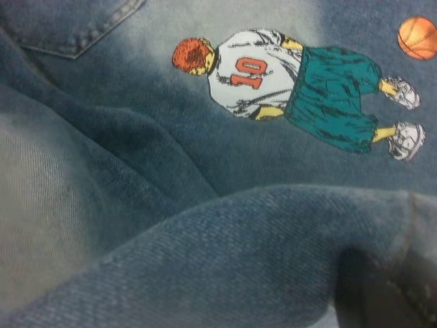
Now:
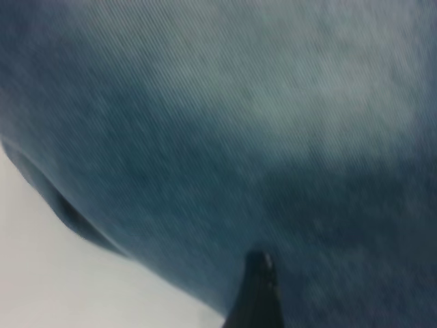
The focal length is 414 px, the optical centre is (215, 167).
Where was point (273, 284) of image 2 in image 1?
on the gripper
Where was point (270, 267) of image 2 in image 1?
on the gripper
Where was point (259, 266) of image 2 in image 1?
on the gripper
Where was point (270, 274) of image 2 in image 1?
on the gripper
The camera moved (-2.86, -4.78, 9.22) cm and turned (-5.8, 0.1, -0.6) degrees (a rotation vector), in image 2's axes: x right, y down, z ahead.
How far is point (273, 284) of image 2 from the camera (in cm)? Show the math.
Same point in image 1: it moves with the camera, so can't triangulate
Depth by eye ≈ 10.2 cm
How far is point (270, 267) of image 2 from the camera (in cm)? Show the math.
Same point in image 1: it moves with the camera, so can't triangulate
Depth by eye ≈ 11.1 cm
